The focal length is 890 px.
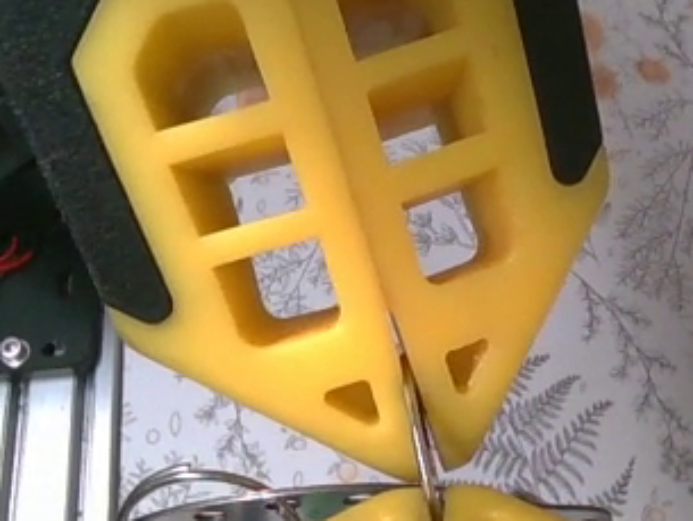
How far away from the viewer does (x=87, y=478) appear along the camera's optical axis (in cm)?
41.6

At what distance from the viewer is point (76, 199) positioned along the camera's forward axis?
0.08 metres

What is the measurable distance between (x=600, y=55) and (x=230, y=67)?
19.26 inches

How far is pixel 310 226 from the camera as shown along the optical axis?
0.09 m

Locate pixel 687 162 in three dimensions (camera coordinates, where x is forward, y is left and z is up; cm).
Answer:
(50.1, -19.9, 5.7)

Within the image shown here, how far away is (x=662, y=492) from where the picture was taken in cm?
41.2

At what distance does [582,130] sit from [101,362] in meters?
0.39

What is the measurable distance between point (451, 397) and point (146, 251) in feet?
0.11

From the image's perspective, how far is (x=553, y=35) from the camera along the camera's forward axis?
0.08 metres

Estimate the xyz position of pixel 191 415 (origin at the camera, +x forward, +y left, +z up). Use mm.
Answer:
(429, 71, -71)

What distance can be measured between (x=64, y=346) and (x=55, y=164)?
37.3 cm

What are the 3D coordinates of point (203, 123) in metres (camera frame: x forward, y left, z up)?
(0.082, 0.013, 0.013)

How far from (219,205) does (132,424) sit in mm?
356

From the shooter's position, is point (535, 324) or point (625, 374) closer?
point (535, 324)

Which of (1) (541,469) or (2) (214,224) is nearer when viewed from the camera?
(2) (214,224)

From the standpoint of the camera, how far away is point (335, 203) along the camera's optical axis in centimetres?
8.5

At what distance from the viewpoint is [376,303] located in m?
0.09

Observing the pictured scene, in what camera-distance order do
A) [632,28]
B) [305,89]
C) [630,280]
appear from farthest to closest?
[632,28], [630,280], [305,89]

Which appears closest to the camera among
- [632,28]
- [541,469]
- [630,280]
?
[541,469]

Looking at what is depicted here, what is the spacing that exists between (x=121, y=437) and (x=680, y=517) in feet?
0.85

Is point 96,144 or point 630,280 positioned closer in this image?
point 96,144

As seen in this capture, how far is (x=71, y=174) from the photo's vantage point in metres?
0.08

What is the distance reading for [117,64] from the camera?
3.10 inches
